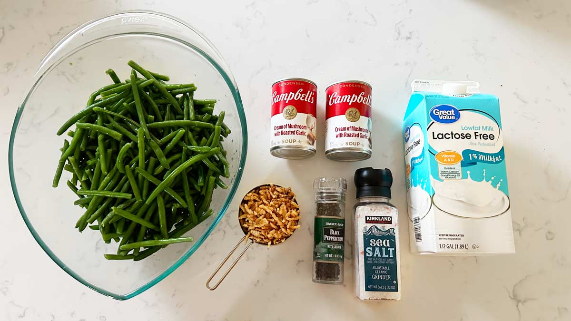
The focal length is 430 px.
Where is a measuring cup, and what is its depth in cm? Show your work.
Position in the image: (238, 244)
Opposite edges: (211, 289), (278, 185)
Span in the image = √((278 − 211)² + (289 − 185)²) = 124 px
Actual span ≈ 16.2 cm
Distance = focal length × actual span ÷ span in the image = 430 × 16.2 ÷ 124 = 56.2 cm
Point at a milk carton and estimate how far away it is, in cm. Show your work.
Position in the image: (456, 170)
Opposite edges: (445, 82), (466, 255)
Span in the image = √((466 − 445)² + (255 − 82)²) = 174 px
Actual span ≈ 20.7 cm
Distance = focal length × actual span ÷ span in the image = 430 × 20.7 ÷ 174 = 51.2 cm
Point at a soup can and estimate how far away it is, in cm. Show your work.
Position in the image: (293, 119)
Opposite edges: (291, 159), (295, 78)
Span in the image = √((295 − 291)² + (159 − 78)²) = 81 px
Actual span ≈ 10.1 cm
Distance = focal length × actual span ÷ span in the image = 430 × 10.1 ÷ 81 = 53.6 cm
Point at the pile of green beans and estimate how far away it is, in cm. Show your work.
Position in the image: (143, 161)
Opposite edges: (128, 257), (159, 74)
Span in the image = √((159 − 128)² + (257 − 74)²) = 186 px
Actual span ≈ 20.9 cm
Distance = focal length × actual span ÷ span in the image = 430 × 20.9 ÷ 186 = 48.3 cm
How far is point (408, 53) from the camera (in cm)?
63.1
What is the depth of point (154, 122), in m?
0.497
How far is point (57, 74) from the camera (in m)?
0.529
